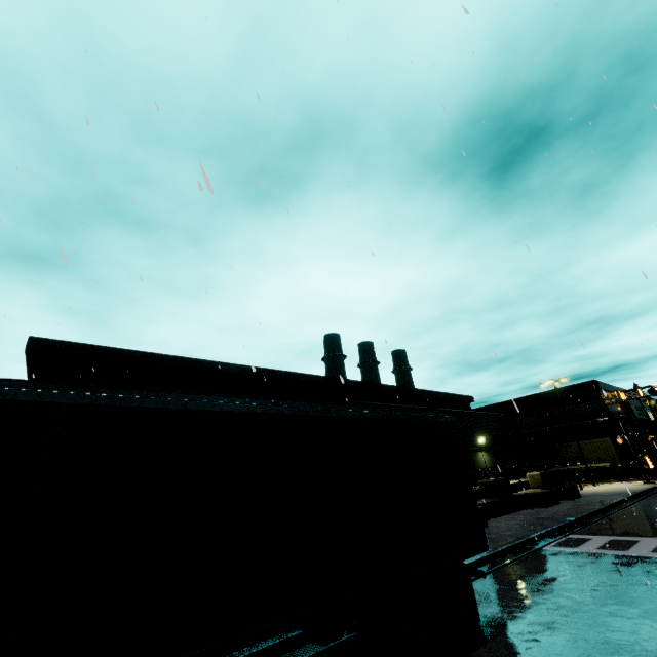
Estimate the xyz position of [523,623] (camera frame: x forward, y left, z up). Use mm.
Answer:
(6320, -3743, -5678)

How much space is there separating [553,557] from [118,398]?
1321cm

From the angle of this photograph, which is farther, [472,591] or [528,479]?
[528,479]

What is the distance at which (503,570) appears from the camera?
9.66 metres

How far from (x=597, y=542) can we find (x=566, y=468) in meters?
31.5

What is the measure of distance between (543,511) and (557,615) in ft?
47.2

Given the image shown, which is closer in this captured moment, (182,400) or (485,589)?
(182,400)

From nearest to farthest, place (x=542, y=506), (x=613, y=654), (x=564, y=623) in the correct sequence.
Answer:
(x=613, y=654), (x=564, y=623), (x=542, y=506)

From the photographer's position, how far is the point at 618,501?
1903 centimetres

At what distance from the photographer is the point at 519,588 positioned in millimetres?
8102

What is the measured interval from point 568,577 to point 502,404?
44.2m

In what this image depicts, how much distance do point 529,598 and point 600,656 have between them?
2663 mm

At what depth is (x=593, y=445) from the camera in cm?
3550

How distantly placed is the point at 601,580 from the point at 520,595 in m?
2.26

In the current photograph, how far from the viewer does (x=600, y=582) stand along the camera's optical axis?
26.1 feet

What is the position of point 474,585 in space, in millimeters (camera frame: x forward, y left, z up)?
(8641, -3848, -6764)

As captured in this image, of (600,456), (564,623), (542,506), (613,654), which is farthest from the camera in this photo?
(600,456)

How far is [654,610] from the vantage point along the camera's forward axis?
630 centimetres

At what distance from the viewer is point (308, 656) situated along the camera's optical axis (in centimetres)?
581

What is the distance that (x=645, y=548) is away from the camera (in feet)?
33.8

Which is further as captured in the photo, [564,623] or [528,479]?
[528,479]

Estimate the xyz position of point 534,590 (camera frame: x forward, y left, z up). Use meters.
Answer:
(7.88, -4.94, -6.29)

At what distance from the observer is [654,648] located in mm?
5098
